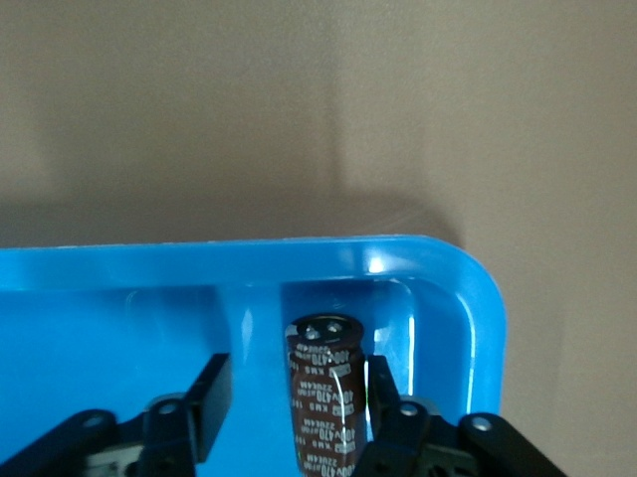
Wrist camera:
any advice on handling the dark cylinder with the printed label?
grip it gently around its sides and keep anything metal off the terminals on top.
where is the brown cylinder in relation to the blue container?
the brown cylinder is inside the blue container, near its corner.
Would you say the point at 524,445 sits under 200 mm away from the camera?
yes
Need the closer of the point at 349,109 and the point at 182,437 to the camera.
the point at 182,437
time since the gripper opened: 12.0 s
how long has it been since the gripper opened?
12.0 s
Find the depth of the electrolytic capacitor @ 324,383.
around 138 mm
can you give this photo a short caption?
capacitor in a blue tray
